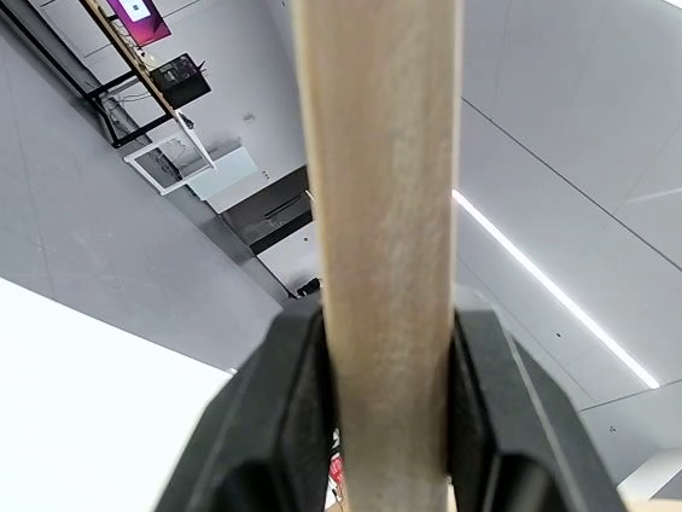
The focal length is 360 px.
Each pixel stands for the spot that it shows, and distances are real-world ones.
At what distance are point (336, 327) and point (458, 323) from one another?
0.024 metres

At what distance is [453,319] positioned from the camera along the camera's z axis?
0.072m

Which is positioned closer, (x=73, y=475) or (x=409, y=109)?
(x=409, y=109)

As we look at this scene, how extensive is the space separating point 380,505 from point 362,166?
7.2 centimetres

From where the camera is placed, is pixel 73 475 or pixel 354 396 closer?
pixel 354 396

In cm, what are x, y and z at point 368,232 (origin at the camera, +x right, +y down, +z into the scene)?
(0.5, -0.4, 6.2)

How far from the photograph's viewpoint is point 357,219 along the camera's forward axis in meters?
0.062

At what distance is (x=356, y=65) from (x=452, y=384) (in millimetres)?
58

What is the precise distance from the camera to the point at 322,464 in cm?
7.0

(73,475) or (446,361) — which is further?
(73,475)

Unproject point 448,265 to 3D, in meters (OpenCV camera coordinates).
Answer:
(0.019, 0.002, 0.064)

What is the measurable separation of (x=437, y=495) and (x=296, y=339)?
47mm

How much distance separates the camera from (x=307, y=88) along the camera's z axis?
5.9 centimetres

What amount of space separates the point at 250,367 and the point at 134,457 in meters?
0.547

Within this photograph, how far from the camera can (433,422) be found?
0.228ft

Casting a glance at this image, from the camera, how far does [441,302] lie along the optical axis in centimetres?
6.4

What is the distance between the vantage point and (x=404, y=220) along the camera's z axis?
2.40 inches

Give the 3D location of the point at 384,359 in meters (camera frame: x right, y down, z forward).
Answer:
(0.008, 0.019, 0.067)

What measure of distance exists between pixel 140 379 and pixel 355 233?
65.8 centimetres

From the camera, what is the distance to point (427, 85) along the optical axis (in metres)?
0.056

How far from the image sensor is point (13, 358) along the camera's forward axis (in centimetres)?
40.9
